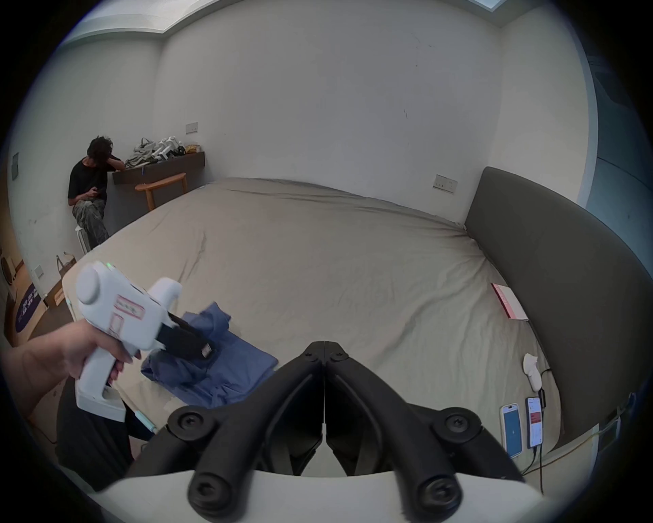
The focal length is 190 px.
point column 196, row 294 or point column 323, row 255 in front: point column 196, row 294
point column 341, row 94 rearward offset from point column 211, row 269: 17.3 in
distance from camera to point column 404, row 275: 25.0 in
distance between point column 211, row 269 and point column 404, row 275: 25.1 in
